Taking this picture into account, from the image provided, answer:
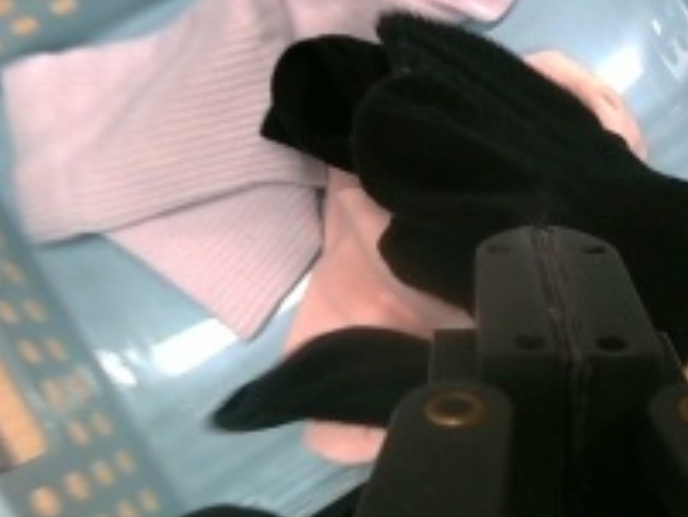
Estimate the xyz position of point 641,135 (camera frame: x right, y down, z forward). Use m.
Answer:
(0.114, -0.047, 0.269)

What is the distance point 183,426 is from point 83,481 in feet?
0.16

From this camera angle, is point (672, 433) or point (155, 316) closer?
point (672, 433)

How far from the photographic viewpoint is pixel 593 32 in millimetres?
282

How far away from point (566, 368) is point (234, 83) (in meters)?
0.20

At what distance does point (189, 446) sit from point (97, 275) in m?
0.07

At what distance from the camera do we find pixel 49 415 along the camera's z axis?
24.5 centimetres

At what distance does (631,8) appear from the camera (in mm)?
281

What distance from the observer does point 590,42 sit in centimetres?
28.2

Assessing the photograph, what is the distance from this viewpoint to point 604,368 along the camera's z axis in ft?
0.25

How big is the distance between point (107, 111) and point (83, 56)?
2.4cm

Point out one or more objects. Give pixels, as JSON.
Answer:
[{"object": "black sock", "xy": [511, 183]}]

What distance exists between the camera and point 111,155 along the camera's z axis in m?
0.27

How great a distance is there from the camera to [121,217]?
278 mm

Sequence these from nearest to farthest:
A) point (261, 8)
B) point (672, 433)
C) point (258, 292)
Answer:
point (672, 433) < point (261, 8) < point (258, 292)

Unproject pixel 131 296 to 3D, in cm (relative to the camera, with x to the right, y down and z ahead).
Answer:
(-7.6, 1.4, 29.0)

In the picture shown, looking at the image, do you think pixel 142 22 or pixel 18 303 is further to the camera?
pixel 142 22

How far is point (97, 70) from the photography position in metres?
0.29
